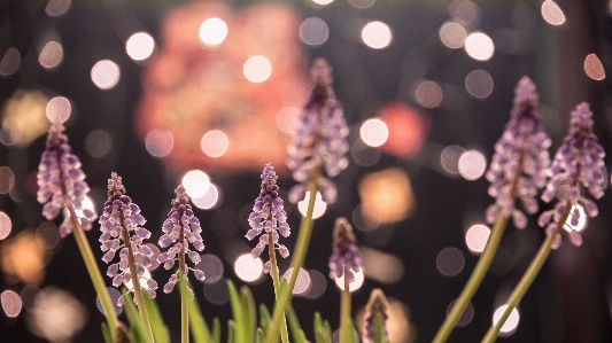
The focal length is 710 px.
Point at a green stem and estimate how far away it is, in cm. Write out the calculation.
Pixel: (93, 271)
Opposite edges: (69, 205), (114, 336)
Apparent size = √((114 − 69)² + (336 − 205)²) = 139 px
Real size ≈ 5.0 cm
Distance = focal length × real size ÷ apparent size = 710 × 5.0 ÷ 139 = 25.5 cm
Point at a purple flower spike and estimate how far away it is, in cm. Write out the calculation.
Pixel: (519, 158)
Opposite edges: (514, 225), (531, 80)
Apparent size = √((531 − 514)² + (225 − 80)²) = 146 px
Real size ≈ 4.6 cm
Distance = focal length × real size ÷ apparent size = 710 × 4.6 ÷ 146 = 22.4 cm
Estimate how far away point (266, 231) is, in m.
0.299
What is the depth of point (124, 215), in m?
0.286
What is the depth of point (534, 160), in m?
0.222
